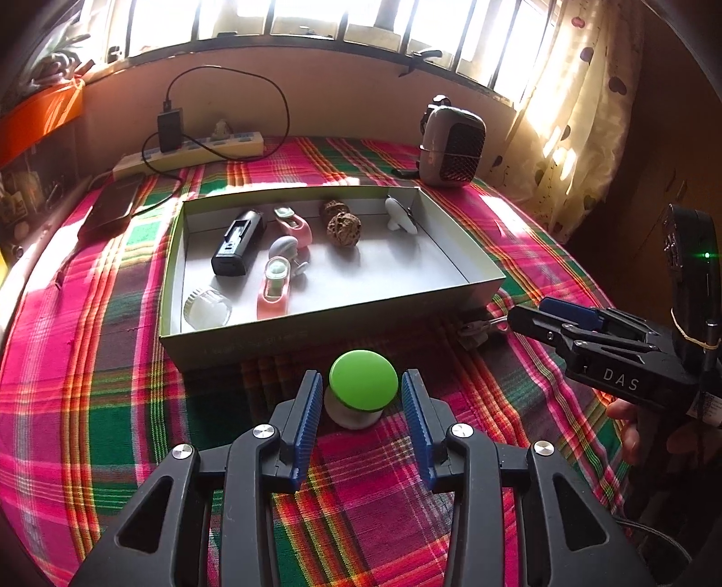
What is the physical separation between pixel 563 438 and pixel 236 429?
8.80 inches

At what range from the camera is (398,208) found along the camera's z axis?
0.246 meters

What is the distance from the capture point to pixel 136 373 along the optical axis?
0.128m

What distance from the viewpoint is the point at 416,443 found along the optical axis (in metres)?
0.087

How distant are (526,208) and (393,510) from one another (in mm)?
867

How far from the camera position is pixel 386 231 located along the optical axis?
0.271 m

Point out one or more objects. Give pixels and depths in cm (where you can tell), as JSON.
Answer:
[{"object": "black battery", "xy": [237, 242], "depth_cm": 18.7}, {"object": "clear jar", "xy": [205, 309]}, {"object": "dark phone", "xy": [111, 210]}, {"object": "shallow box", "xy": [325, 334], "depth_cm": 16.2}]

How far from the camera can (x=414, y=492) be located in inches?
4.74

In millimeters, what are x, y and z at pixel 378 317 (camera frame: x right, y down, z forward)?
(11, 6, 169)

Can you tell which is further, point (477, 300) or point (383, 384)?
point (477, 300)

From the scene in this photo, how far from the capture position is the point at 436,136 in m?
0.333

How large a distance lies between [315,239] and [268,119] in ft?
1.250

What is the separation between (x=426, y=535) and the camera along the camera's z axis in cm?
10.4

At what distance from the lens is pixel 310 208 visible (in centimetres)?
25.3

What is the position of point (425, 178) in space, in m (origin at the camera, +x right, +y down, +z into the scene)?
(0.098, -0.196, 0.384)

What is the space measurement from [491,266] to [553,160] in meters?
0.677

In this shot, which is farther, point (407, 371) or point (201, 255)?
point (201, 255)
